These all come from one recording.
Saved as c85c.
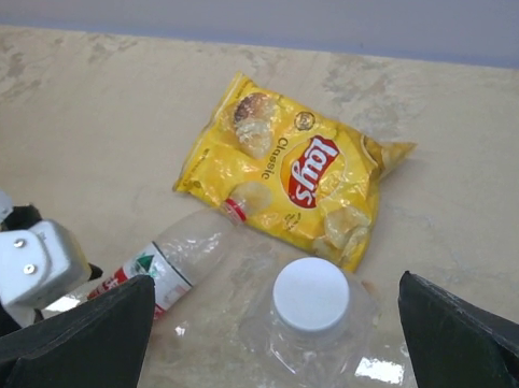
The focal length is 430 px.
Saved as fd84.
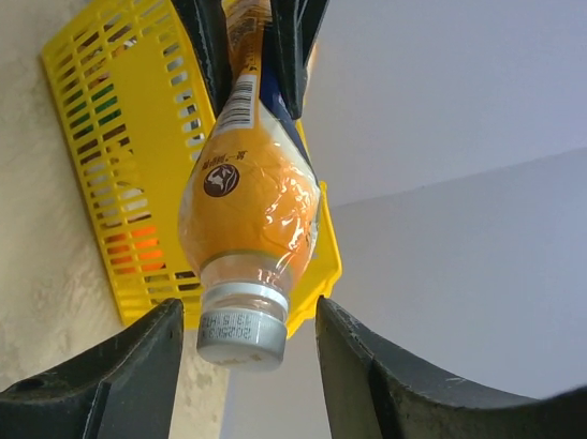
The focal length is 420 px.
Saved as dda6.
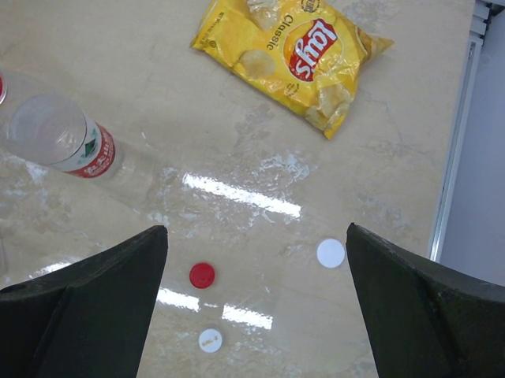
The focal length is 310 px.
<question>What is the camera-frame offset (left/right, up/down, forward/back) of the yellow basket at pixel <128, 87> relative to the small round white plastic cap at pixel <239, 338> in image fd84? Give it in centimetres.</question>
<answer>left 13.4 centimeters, then up 21.5 centimeters, then forward 33.4 centimeters</answer>
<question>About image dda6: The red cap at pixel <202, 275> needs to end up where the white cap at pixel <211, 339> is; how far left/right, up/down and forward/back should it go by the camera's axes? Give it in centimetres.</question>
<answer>right 1.2 centimeters, then down 7.6 centimeters, then back 1.0 centimeters</answer>
